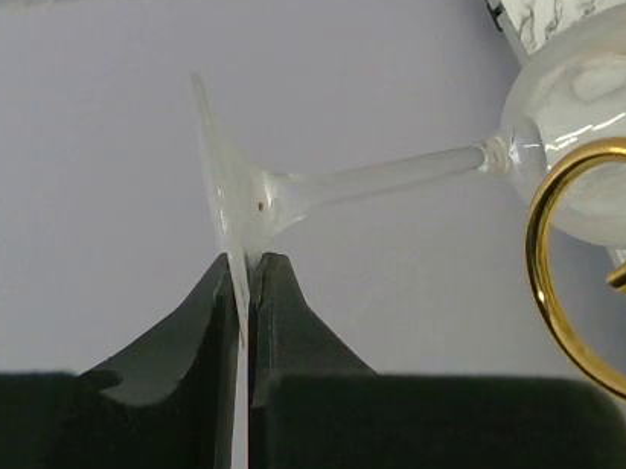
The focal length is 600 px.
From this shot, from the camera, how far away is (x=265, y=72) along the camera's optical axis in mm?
447

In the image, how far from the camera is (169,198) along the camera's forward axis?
1.284ft

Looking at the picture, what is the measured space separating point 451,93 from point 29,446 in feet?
1.63

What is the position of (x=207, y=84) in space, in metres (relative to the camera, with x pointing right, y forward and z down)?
(-0.077, 0.428, -0.110)

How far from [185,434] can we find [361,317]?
14.18 inches

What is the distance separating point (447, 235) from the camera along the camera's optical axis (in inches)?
17.55

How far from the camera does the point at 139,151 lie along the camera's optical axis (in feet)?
1.30

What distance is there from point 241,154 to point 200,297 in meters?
0.32

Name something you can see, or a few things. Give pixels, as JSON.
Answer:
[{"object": "clear wine glass", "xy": [381, 178]}]

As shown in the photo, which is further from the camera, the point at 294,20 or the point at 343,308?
the point at 294,20

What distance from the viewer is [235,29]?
0.45 metres

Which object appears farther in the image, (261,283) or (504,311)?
(504,311)

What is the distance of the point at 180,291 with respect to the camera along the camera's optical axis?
14.72 inches

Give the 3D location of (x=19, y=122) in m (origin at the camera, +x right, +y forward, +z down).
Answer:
(-0.193, 0.376, -0.073)

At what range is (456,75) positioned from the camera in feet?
1.65

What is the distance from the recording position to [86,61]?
0.41m

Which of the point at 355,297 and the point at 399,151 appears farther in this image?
the point at 399,151

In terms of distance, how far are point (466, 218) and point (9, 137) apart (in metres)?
0.33
